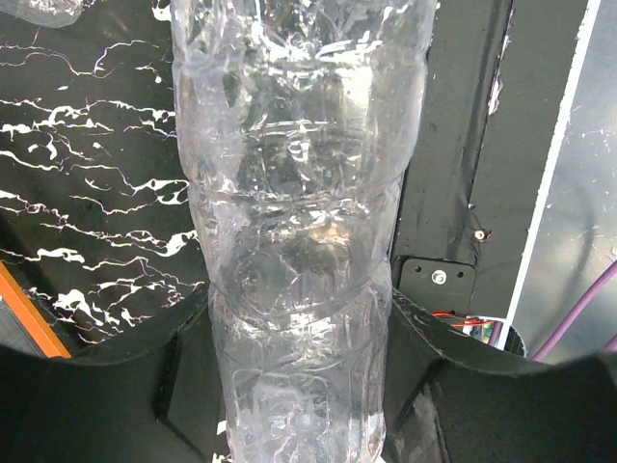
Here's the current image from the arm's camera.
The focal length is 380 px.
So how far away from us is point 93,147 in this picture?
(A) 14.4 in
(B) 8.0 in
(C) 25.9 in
(A)
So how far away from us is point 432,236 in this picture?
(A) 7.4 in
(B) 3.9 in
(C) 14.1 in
(C)
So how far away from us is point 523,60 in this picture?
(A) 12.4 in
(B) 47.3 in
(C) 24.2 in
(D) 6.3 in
(A)
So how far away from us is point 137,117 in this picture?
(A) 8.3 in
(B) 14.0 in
(B)
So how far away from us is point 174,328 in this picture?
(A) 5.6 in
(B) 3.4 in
(B)
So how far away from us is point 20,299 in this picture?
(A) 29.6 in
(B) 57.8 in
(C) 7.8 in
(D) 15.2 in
(D)
